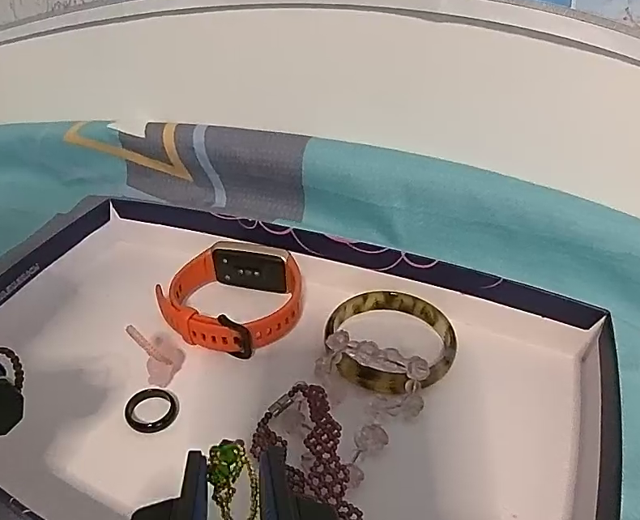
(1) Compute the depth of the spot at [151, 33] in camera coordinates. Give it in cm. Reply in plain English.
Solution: It's 34.9 centimeters away.
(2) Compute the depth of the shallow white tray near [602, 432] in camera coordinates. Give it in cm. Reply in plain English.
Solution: It's 16.6 centimeters away.
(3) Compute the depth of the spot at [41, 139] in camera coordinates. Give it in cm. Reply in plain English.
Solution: It's 42.3 centimeters away.
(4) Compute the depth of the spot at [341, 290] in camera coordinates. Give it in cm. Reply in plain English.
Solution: It's 25.7 centimeters away.
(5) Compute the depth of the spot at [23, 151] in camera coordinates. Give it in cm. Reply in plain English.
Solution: It's 43.8 centimeters away.
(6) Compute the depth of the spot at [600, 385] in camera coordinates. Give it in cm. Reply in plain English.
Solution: It's 18.8 centimeters away.
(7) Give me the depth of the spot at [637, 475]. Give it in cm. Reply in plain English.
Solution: Somewhere near 16.7 centimeters.
